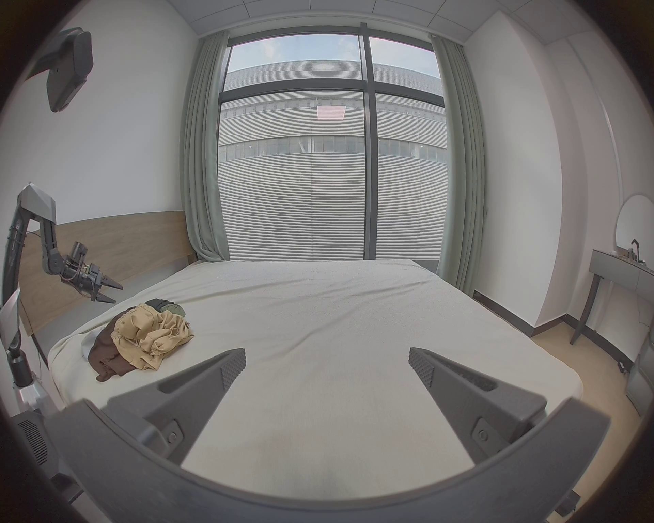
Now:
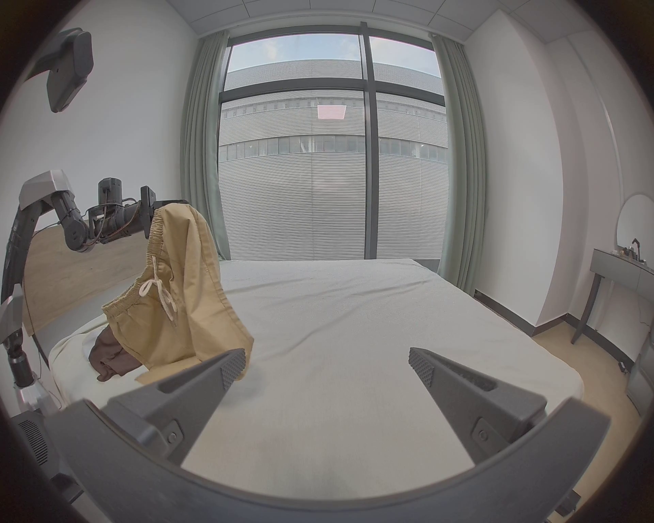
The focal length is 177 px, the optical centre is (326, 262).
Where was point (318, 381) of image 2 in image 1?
[318, 381]
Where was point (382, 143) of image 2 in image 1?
[382, 143]
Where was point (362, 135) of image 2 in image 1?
[361, 136]
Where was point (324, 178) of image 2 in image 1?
[323, 179]
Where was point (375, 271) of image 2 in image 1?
[374, 272]
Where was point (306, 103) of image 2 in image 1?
[305, 103]
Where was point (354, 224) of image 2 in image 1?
[353, 224]
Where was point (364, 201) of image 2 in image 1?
[364, 202]
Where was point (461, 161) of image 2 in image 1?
[460, 162]
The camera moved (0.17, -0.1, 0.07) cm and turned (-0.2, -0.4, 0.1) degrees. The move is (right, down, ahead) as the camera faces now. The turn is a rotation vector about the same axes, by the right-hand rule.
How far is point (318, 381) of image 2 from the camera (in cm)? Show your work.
Match in image 1: (318, 381)
Lens distortion: too large to triangulate
Estimated depth ≈ 38.0 cm
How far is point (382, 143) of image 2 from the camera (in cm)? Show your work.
Match in image 1: (382, 143)
Lens distortion: too large to triangulate
Estimated depth ≈ 128.2 cm
